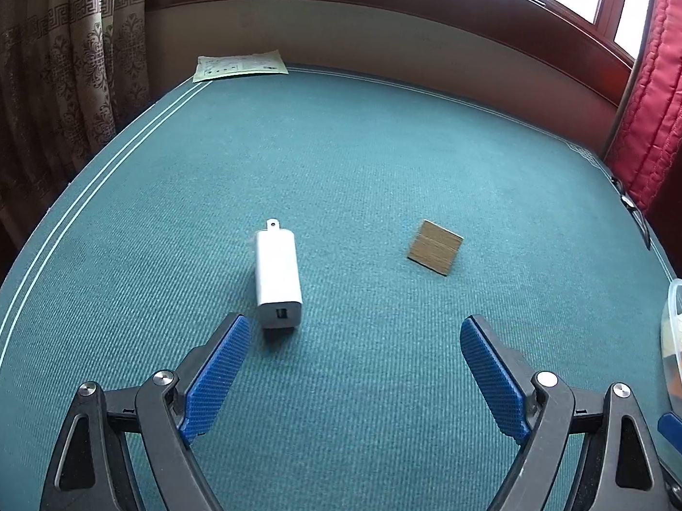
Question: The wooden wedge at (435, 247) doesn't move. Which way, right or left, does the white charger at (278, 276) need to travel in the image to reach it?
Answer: right

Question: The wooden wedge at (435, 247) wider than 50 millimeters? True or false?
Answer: false

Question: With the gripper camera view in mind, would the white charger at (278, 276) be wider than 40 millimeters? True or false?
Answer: false

